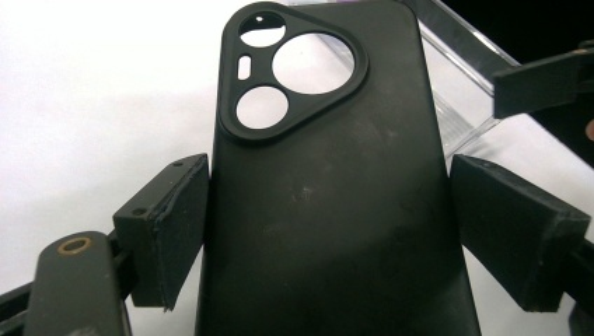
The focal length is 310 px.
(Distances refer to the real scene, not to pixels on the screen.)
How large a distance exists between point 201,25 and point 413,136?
25.3cm

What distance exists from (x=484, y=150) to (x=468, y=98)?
0.085 m

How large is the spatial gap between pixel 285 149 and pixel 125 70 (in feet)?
0.597

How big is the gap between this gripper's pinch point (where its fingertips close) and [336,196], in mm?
24

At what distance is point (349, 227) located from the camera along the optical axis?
0.283 feet

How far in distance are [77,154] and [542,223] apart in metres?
0.203

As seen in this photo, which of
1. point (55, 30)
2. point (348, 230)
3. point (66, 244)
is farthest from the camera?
point (55, 30)

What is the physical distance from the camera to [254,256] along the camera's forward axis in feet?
0.278

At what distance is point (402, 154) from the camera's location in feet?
0.299

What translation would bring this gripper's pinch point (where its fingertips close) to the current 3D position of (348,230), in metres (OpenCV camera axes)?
(0.005, 0.010, -0.027)

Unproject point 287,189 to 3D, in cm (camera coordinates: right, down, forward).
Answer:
(-0.3, 0.6, 9.0)

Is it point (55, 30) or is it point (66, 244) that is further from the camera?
point (55, 30)

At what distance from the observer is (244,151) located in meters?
0.094

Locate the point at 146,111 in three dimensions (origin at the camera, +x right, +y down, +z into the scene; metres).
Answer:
(-0.100, -0.038, 0.201)

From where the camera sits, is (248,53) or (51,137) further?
(51,137)

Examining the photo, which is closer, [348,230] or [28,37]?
[348,230]

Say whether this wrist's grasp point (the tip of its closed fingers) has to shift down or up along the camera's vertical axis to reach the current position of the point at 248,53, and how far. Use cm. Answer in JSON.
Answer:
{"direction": "up", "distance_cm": 4.5}

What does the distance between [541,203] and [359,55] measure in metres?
0.064

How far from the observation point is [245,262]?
0.085m

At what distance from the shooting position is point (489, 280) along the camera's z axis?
217 millimetres

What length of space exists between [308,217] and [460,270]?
0.141 feet

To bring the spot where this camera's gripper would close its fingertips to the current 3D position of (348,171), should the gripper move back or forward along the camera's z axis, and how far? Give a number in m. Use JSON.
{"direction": "back", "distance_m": 0.022}

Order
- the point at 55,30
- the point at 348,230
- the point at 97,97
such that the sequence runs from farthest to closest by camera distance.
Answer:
the point at 55,30 → the point at 97,97 → the point at 348,230

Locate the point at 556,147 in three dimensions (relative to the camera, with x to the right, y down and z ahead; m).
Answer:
(0.323, -0.026, 0.376)

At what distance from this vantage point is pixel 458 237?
0.085 m

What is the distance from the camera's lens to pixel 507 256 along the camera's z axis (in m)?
0.072

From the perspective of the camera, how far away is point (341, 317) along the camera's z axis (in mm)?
80
